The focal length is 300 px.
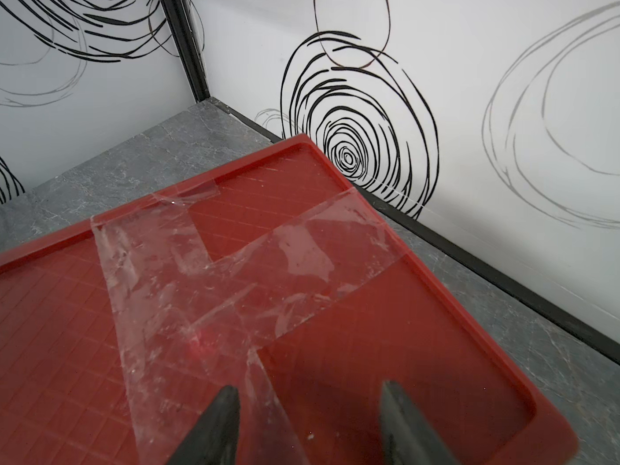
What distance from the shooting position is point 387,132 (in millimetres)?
425

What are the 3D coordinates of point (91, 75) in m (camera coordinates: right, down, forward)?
(-0.418, -0.279, 0.561)

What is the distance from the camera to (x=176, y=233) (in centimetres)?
14.9

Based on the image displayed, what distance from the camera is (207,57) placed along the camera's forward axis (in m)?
0.643

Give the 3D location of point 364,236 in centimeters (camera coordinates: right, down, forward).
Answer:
(2.6, 0.2, 14.2)

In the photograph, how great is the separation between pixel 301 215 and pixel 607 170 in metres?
0.313

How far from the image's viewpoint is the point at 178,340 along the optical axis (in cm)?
11.8

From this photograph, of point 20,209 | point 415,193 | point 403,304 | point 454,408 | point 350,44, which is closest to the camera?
point 454,408

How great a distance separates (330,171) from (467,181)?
0.283 m

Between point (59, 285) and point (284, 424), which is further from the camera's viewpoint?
point (59, 285)

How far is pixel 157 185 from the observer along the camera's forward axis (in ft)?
1.673

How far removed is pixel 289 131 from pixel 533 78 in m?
0.395

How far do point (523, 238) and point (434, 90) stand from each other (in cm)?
20.3

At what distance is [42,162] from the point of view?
1.878 ft

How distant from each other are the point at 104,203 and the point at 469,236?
0.574 metres

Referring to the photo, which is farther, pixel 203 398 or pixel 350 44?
pixel 350 44

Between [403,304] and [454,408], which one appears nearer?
[454,408]

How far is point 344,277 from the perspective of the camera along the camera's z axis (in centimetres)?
13.1

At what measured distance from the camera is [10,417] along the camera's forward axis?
10.7 centimetres

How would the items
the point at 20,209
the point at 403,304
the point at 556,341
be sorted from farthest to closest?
the point at 20,209
the point at 556,341
the point at 403,304

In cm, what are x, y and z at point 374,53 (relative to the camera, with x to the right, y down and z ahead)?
(8.2, -21.3, 37.4)

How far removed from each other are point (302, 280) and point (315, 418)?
5.0 centimetres

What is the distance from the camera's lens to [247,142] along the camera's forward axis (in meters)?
0.569
